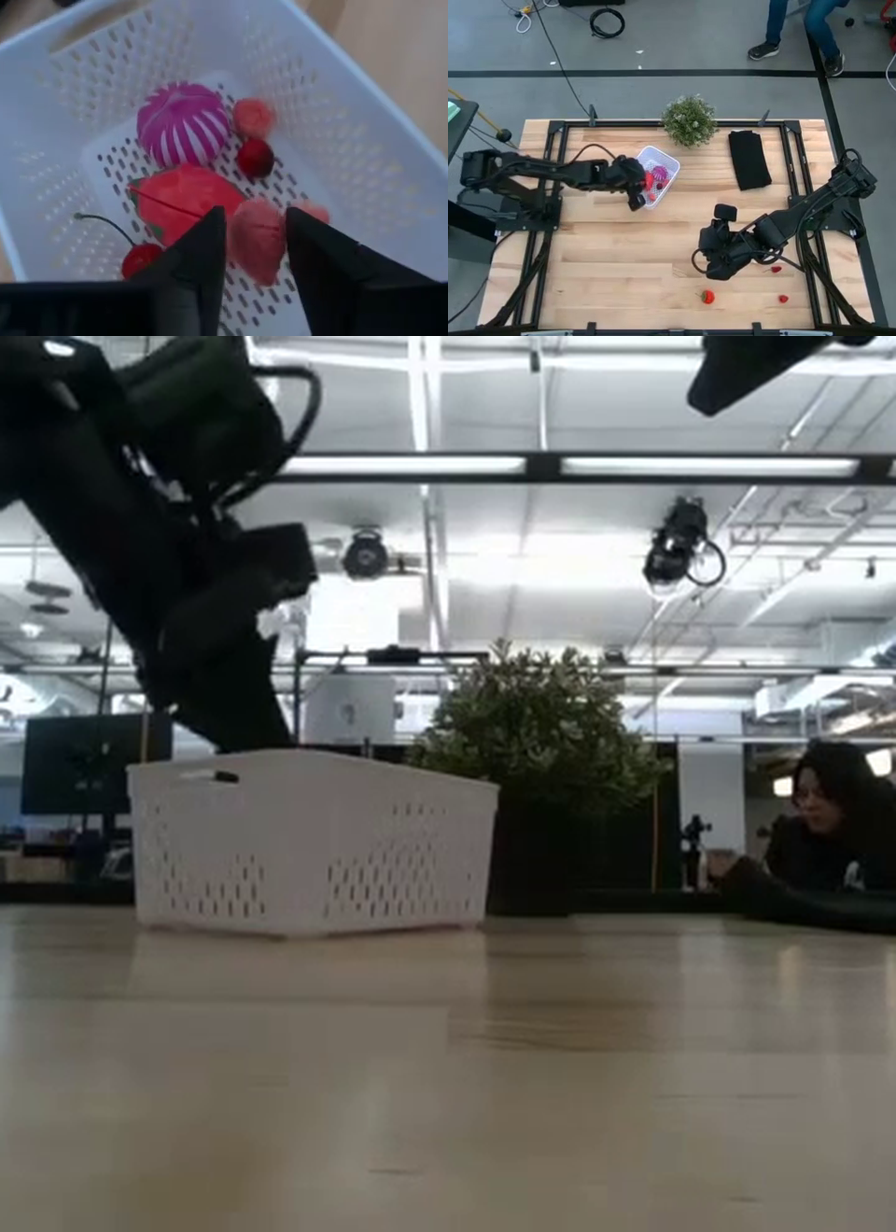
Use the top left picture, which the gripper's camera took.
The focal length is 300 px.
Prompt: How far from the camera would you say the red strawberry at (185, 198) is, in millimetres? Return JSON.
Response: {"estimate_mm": 144}

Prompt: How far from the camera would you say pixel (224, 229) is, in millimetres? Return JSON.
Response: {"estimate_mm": 89}

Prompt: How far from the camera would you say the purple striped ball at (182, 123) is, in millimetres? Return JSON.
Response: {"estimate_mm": 163}

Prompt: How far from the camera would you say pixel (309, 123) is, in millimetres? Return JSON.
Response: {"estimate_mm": 168}

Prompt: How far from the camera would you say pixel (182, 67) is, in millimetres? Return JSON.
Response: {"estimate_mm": 205}

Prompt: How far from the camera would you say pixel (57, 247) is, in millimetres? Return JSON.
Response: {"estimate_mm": 126}

